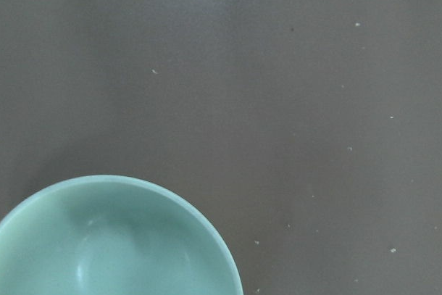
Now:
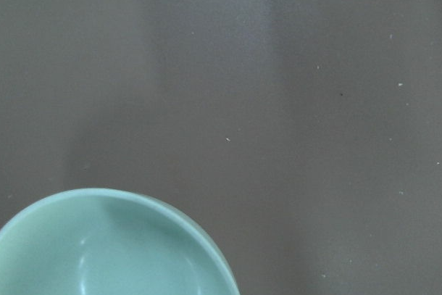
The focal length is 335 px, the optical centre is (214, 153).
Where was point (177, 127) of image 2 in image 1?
[92, 45]
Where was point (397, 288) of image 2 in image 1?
[354, 261]
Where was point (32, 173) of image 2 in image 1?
out of view
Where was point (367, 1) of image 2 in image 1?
out of view
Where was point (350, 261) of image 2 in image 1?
[301, 228]
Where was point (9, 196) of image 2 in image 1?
out of view
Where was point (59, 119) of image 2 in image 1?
out of view
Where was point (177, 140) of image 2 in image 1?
[91, 62]
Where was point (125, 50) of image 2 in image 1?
out of view
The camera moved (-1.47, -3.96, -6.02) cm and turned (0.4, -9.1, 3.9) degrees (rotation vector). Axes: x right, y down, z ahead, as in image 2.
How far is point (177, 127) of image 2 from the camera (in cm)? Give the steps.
Match in image 1: (92, 45)
Lens distortion: small
Corrected for the turn = (92, 45) rotated by (-0.4, 9.1, -3.9) degrees = (143, 59)
Disparity in y = 59 - 127 = -68 px
Pixels from centre = 59 - 153 = -94 px
Depth = (focal length × move down - pixels from centre × move ahead) / disparity = (335 × (-3.96) - (-94) × (-6.02)) / (-68) = (-1326.6 - 565.88) / (-68) = -1892.48 / (-68) = 27.8 cm
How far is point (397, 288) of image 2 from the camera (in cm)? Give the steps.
Match in image 1: (354, 261)
Lens distortion: small
Corrected for the turn = (354, 261) rotated by (-0.4, 9.1, -3.9) degrees = (430, 261)
Disparity in x = 430 - 397 = 33 px
Pixels from centre = 430 - 214 = 216 px
Depth = (focal length × move right - pixels from centre × move ahead) / disparity = (335 × (-1.47) - 216 × (-6.02)) / 33 = (-492.45 - (-1300.32)) / 33 = 807.87 / 33 = 24.5 cm
